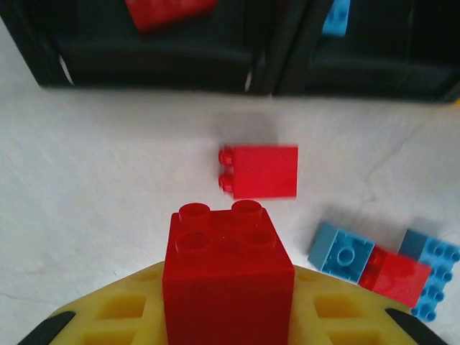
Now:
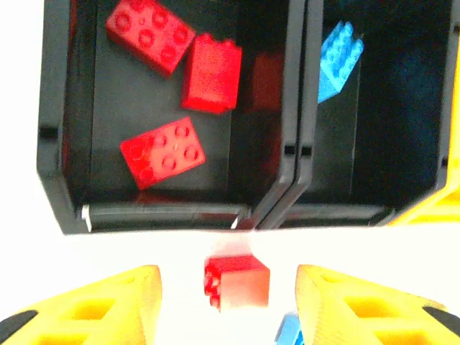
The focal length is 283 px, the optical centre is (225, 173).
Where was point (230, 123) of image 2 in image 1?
out of view
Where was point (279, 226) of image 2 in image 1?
[305, 88]
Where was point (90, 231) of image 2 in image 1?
[72, 84]
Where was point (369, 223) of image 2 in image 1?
[432, 98]
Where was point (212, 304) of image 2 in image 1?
[227, 193]
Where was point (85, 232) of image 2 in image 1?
[65, 84]
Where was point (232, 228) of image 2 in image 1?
[245, 91]
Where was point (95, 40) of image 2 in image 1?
out of view
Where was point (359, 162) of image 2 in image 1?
[417, 28]
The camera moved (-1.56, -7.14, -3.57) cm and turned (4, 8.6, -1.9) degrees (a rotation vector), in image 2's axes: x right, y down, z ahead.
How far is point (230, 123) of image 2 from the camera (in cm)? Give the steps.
Same point in image 1: out of view, so can't triangulate
Estimated depth ≈ 21.9 cm
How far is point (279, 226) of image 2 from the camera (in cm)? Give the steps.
Same point in image 1: (305, 88)
Lens distortion: small
Without the rotation = (305, 88) rotated by (-4, -8.6, 1.9) degrees = (262, 113)
Parallax in y = 113 − 226 = -113 px
Pixels from centre = 113 − 173 = -60 px
Depth = (focal length × move down − pixels from centre × move ahead) ÷ parallax = (283 × (-7.14) − (-60) × (-3.57)) ÷ (-113) = (-2020.62 − 214.2) ÷ (-113) = -2234.82 ÷ (-113) = 19.8 cm
